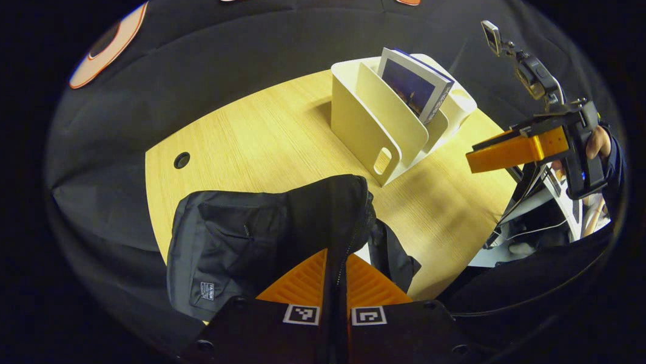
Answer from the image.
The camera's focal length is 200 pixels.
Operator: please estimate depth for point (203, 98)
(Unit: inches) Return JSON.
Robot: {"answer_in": 17.8}
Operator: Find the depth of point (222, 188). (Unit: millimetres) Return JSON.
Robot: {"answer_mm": 413}
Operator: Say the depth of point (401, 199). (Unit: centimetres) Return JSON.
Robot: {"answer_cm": 40.6}
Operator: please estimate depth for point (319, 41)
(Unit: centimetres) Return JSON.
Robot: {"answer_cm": 45.3}
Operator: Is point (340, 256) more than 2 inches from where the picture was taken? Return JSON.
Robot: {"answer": true}
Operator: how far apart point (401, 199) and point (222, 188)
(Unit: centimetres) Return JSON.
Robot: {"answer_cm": 40.9}
